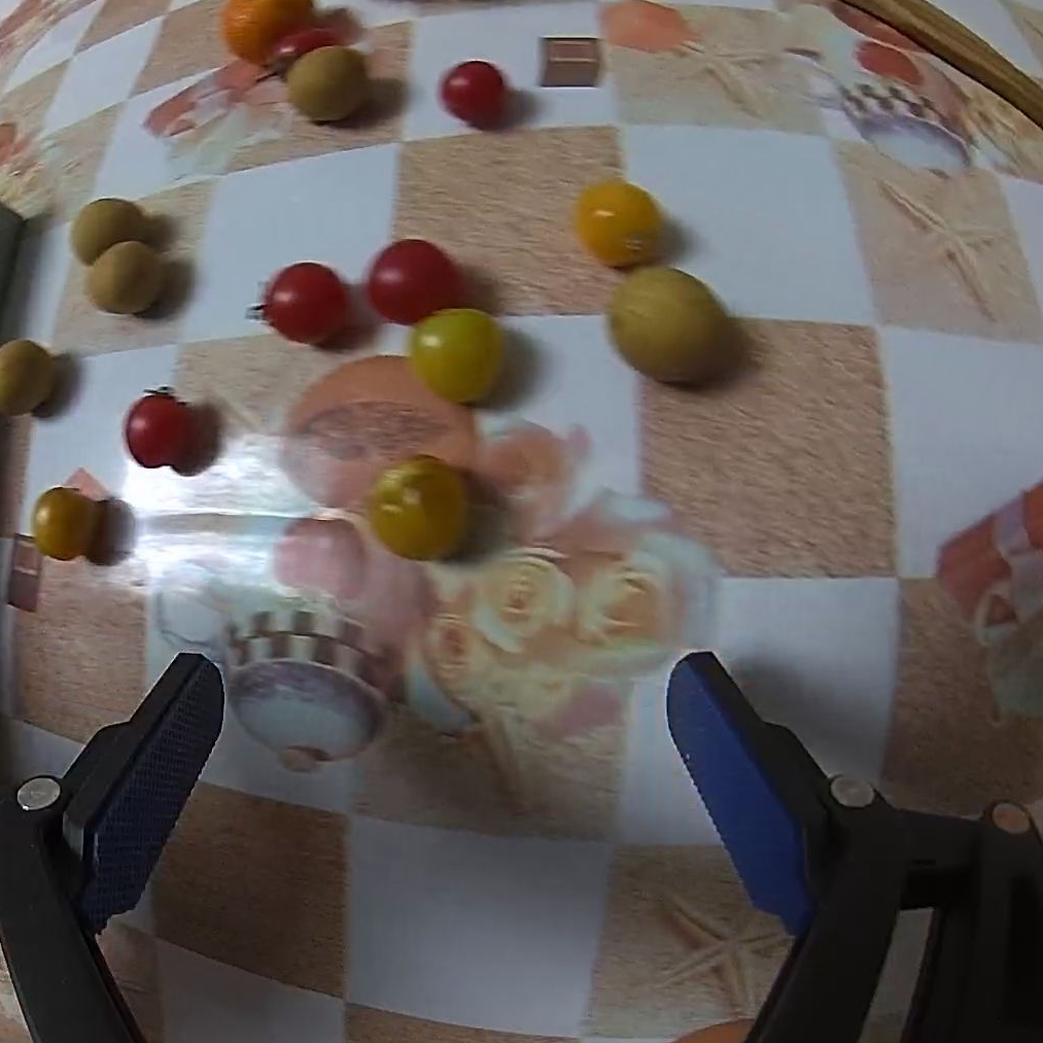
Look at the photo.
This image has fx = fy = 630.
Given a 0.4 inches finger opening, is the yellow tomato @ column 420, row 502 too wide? yes
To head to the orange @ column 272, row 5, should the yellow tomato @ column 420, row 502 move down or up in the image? up
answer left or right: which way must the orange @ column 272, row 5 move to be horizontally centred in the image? right
